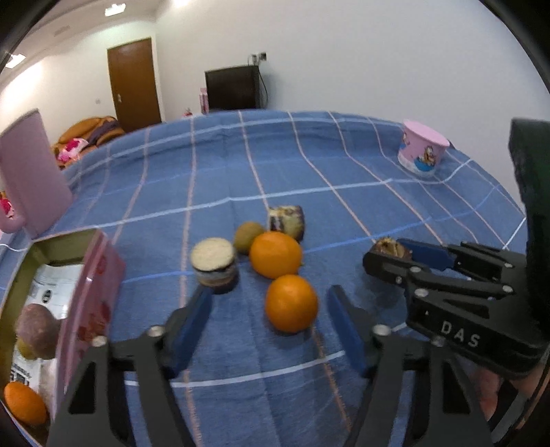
From where the camera stands, is the spot at [385, 146] or the spot at [287, 266] closer? Answer in JSON. Answer: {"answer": "spot at [287, 266]"}
So how far away from us is the spot at [107, 218] in this picture? (in centimetres) Roughly is fine. Answer in JSON. Answer: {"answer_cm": 22}
i need the depth for the spot at [108, 223]
(in centimetres) Roughly is fine. Answer in JSON. Answer: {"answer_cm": 21}
Tell me the distance from the viewpoint to the spot at [241, 151]. (in centimetres) Roughly is fine. Answer in JSON. Answer: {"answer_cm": 32}
I need to know which of the spot at [356, 123] and the spot at [326, 185] is farther from the camera. Answer in JSON. Answer: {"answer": "spot at [356, 123]"}
What's the 3D distance the spot at [108, 223] to the spot at [356, 123]? (in centimetres) Roughly is fine. Answer in JSON. Answer: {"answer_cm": 46}
